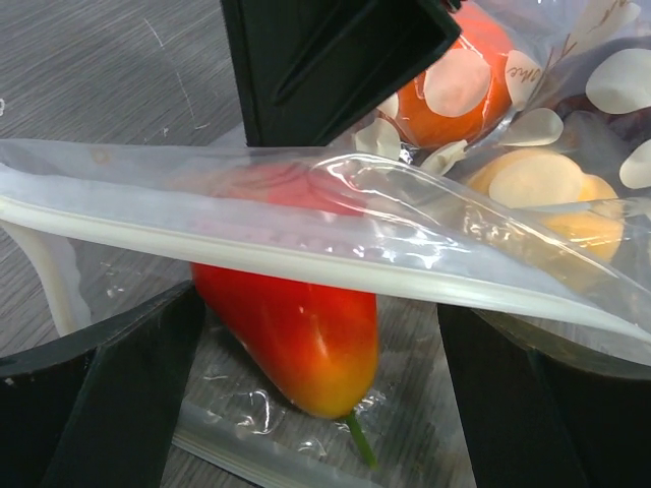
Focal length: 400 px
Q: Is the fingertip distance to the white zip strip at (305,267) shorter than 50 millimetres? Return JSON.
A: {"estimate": false}
